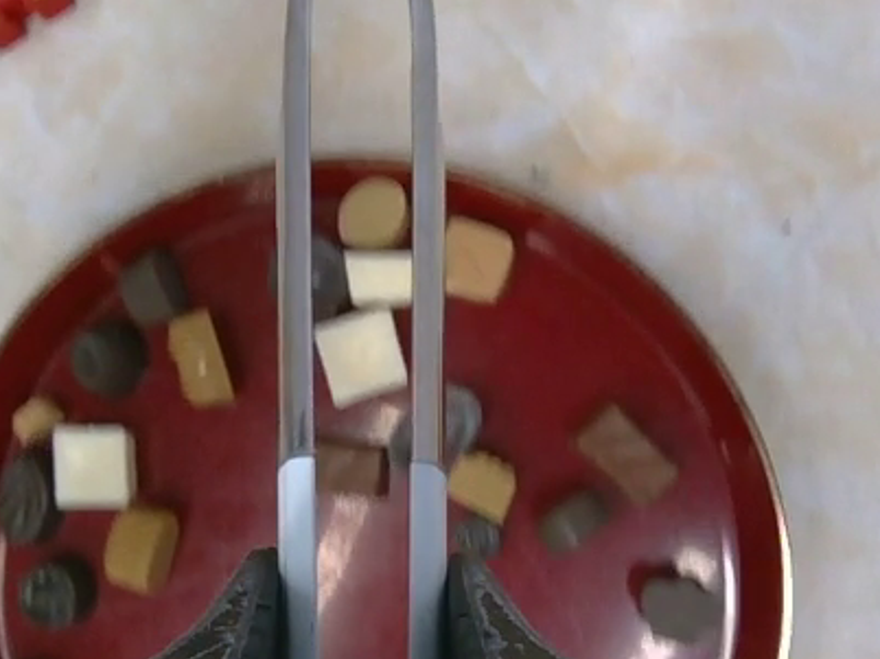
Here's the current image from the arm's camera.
**Question:** Does the right half of the photo contain more or less of the red plate seen at [581, 340] than the left half?
**Answer:** more

**Question:** Would pulling the brown block seen at [614, 443] to the left bring it closer to the centre of the photo?
**Answer:** yes

